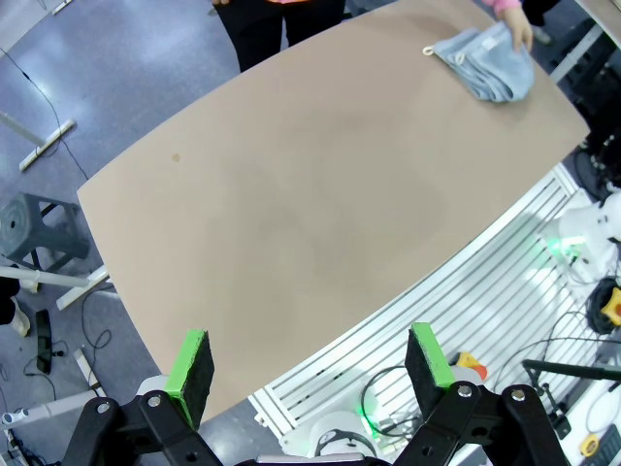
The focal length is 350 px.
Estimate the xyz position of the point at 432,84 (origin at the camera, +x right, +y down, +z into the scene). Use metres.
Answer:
(0.286, -0.360, 0.731)

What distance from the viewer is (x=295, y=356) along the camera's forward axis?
0.628m

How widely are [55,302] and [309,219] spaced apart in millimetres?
1692

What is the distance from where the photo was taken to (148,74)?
179.4 cm

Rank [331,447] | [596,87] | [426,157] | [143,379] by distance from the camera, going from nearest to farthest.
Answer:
[331,447] → [426,157] → [143,379] → [596,87]

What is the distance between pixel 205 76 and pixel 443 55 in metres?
1.454

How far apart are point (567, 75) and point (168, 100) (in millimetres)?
2473

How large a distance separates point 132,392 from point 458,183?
1.652 metres

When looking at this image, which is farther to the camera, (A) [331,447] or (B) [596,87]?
(B) [596,87]

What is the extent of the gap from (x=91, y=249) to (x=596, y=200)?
2.838m

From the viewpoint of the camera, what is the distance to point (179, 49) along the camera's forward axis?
5.978 feet

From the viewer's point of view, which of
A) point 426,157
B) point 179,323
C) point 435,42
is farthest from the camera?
point 435,42

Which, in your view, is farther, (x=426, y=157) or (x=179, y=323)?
(x=426, y=157)

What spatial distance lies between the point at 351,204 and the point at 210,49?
66.17 inches

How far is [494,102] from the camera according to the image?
0.721m

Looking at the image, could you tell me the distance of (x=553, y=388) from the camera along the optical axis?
71.8cm

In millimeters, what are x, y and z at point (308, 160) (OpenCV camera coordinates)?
(-3, -160, 701)

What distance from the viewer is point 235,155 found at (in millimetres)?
710

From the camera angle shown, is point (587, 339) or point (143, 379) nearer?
point (587, 339)

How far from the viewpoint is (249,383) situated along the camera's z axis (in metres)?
0.620

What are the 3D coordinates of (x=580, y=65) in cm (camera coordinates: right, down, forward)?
(177.9, -114.4, 159.9)

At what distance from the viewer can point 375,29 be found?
2.524 feet

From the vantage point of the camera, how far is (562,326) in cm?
74.6
